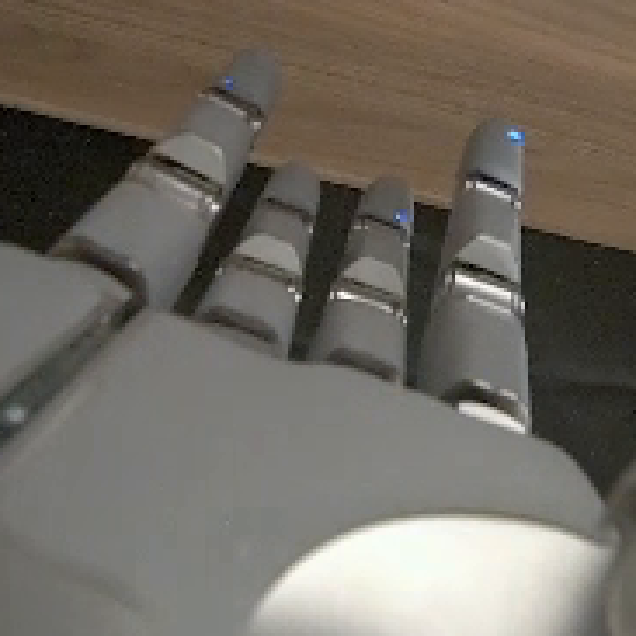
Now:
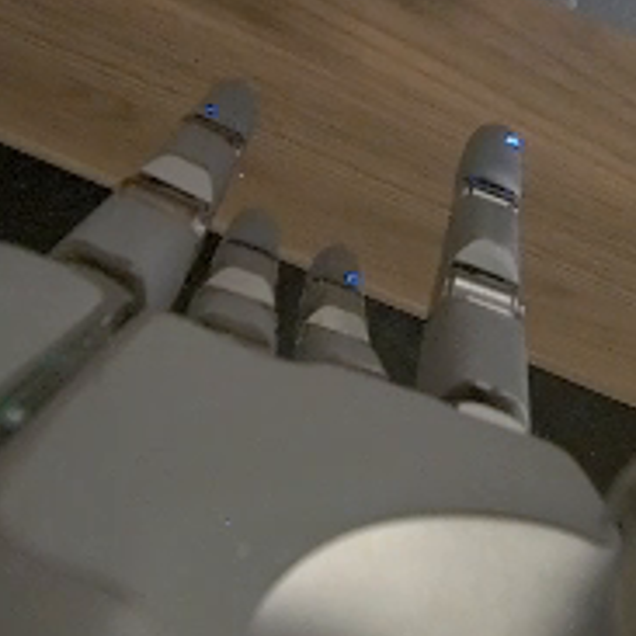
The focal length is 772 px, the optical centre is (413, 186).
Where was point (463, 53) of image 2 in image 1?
out of view
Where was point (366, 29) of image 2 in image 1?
out of view
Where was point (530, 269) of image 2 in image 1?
hidden
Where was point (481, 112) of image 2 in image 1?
out of view
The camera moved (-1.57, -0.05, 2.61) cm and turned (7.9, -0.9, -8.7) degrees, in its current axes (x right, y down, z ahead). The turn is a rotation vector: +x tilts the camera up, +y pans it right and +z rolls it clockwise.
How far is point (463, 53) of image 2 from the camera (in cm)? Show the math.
In image 1: out of view, so can't triangulate
Depth ≈ 27.2 cm
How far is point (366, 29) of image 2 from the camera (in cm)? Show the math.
In image 1: out of view, so can't triangulate
Depth ≈ 27.7 cm
